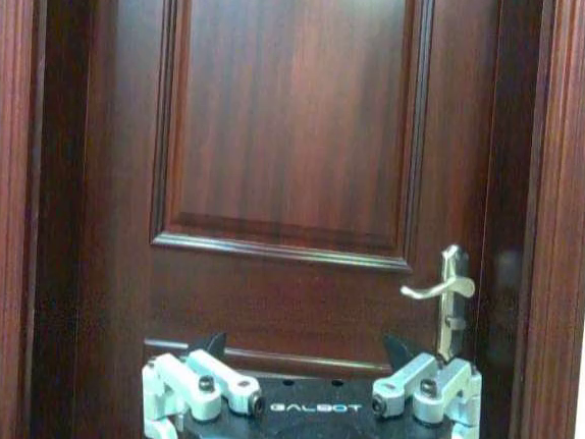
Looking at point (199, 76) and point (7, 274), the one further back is point (199, 76).
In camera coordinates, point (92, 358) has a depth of 54.8 cm.
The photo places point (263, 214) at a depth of 55.8 cm.
